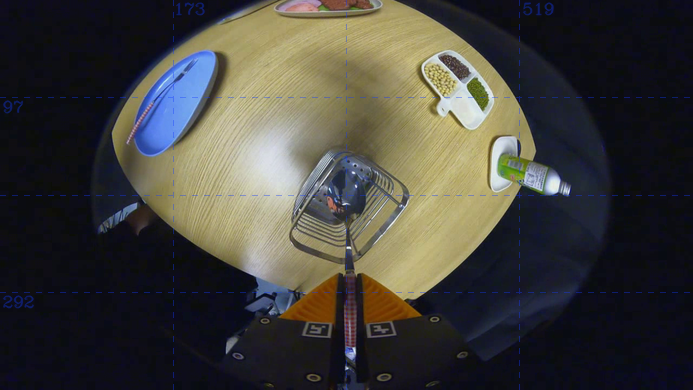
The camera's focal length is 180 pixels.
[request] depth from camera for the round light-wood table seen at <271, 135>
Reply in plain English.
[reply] Its depth is about 19.1 cm.
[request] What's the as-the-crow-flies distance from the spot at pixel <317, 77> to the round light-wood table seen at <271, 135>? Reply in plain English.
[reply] Close to 10.5 cm.
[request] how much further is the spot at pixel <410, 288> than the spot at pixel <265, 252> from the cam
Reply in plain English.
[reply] I'd say 12.4 cm.
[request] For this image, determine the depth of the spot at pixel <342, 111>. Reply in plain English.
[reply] Looks like 19.6 cm.
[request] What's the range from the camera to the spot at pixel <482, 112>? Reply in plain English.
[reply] It's about 19.9 cm away.
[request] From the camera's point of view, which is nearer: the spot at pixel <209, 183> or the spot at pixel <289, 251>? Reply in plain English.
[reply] Pretty sure it's the spot at pixel <209, 183>.
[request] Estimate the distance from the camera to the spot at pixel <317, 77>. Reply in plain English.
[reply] The camera is 16.8 cm from the spot at pixel <317, 77>.
